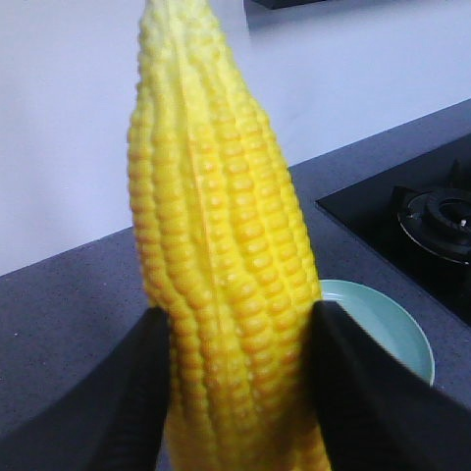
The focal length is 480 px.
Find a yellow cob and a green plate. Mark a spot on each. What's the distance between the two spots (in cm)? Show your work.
Yellow cob: pixel (228, 262), depth ≈ 10.8 cm
Green plate: pixel (379, 314), depth ≈ 59.3 cm
Offset across the image ≈ 20.8 cm
Depth offset = 59.3 - 10.8 = 48.5 cm
Total distance = sqrt(offset across the image^2 + depth offset^2) = sqrt(20.8^2 + 48.5^2) = 52.8 cm
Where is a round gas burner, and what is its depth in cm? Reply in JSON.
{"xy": [452, 223], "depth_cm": 68.6}
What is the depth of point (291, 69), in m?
0.714
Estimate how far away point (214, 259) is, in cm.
10.7
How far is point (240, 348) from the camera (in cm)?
10.9
